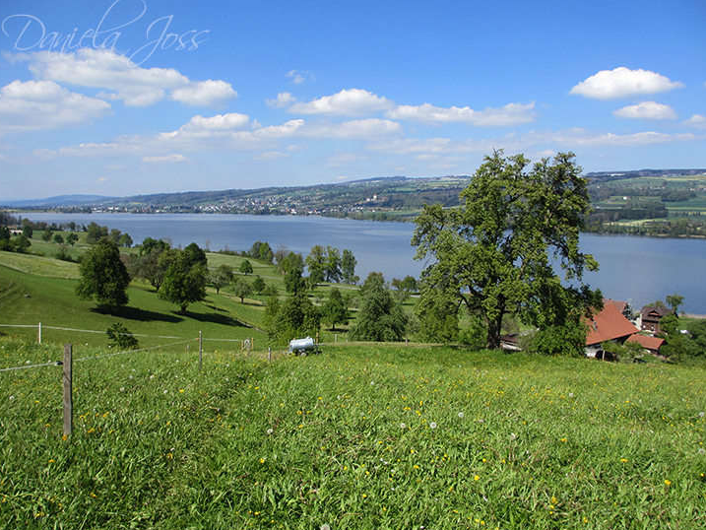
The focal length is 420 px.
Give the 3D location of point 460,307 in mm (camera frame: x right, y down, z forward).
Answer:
(5030, 2006, 19721)

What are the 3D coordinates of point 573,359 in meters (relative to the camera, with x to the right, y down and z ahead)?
(8.97, 3.82, 17.13)

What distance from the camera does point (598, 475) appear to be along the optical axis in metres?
5.16

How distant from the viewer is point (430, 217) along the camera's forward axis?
1965cm

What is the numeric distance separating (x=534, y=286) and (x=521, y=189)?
13.7 feet

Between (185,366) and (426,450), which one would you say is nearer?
(426,450)

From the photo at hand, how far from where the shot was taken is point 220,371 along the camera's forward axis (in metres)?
8.89

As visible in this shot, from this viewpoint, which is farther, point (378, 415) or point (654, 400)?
point (654, 400)

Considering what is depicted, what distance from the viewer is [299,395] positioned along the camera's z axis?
7403mm

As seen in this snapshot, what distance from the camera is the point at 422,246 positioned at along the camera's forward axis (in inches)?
783

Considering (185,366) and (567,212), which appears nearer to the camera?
(185,366)

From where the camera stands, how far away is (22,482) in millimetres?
4759

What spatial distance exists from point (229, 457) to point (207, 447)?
0.52 meters

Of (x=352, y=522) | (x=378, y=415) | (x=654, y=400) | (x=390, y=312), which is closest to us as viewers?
(x=352, y=522)

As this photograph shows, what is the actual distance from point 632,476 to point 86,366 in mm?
9847

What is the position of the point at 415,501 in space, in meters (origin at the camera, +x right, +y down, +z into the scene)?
(0.70, 2.67, 4.78)

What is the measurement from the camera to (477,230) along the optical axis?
1879 cm

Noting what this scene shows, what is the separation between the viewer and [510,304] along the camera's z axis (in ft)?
59.2

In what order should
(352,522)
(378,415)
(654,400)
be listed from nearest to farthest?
(352,522)
(378,415)
(654,400)

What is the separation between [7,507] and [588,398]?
385 inches

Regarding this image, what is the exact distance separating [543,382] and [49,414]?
10396 mm

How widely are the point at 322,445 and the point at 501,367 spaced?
10765mm

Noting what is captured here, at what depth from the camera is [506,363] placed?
16110mm
